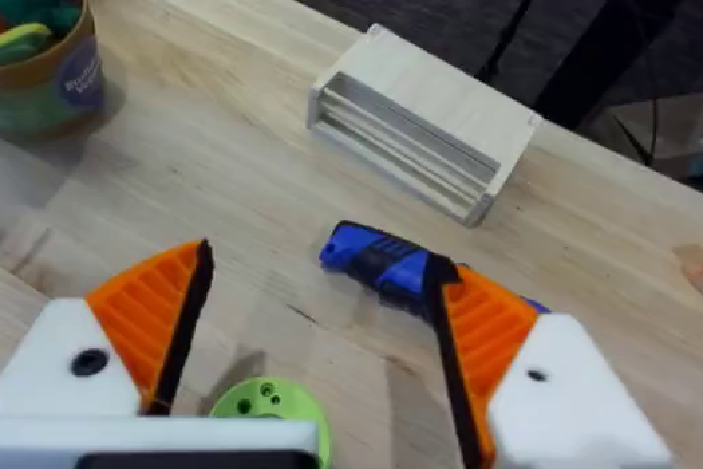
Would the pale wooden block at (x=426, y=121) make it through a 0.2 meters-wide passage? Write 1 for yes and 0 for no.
1
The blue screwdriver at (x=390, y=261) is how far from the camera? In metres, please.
0.378 meters
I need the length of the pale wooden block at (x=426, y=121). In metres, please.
0.181 meters
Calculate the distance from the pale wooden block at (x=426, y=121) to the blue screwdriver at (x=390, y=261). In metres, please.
0.133 meters
